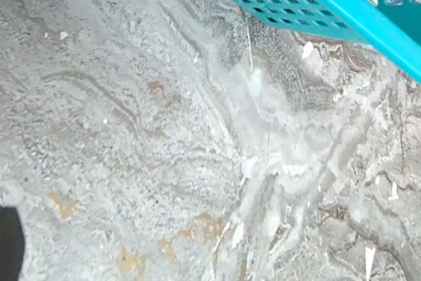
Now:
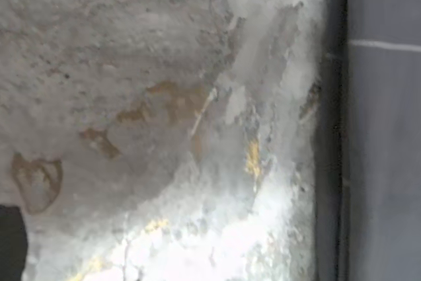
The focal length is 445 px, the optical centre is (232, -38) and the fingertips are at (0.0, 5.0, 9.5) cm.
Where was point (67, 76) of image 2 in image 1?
[157, 201]
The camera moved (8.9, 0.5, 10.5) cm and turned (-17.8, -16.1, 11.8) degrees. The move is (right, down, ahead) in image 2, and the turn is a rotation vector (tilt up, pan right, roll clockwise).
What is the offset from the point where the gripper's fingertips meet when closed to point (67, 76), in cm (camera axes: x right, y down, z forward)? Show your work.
In image 1: (157, 201)
Lens distortion: small
Corrected for the turn = (157, 201) rotated by (17.8, 16.1, -11.8) degrees = (316, 42)
Shift in x = 316 - 67 = 249 px
Pixels from centre = 316 - 232 = 84 px
Depth = (focal length * move right - pixels from centre * move ahead) / shift = (445 * 8.9 - 84 * 10.5) / 249 = (3960.5 - 882) / 249 = 3078.5 / 249 = 12.4 cm
Right of the camera ~ -4.6 cm
Down from the camera ~ 3.0 cm
Offset = (right, down, depth) - fingertips = (-4.6, 3.0, 12.4) - (0.0, 5.0, 9.5) = (-4.6, -2.0, 2.9) cm
Would closing now pinch that exact spot? no
